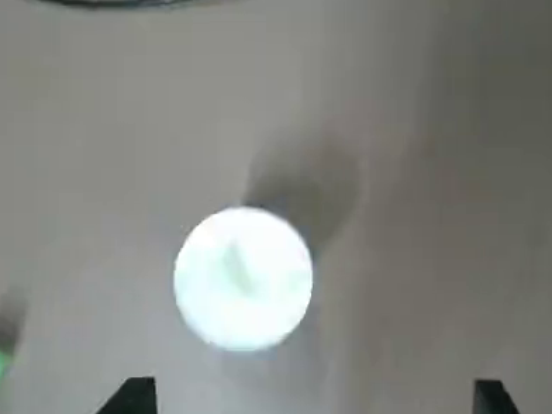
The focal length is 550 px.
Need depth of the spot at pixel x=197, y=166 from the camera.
38.3 cm
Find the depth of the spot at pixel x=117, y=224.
38.9 cm
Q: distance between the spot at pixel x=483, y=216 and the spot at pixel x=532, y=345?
9.4 cm
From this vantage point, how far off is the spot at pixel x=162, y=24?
38.6 cm
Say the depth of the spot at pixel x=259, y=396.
37.1 cm
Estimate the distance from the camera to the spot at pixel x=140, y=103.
38.7 cm
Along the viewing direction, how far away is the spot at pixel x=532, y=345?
35.0 cm
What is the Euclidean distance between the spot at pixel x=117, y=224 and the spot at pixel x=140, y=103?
8.4 cm
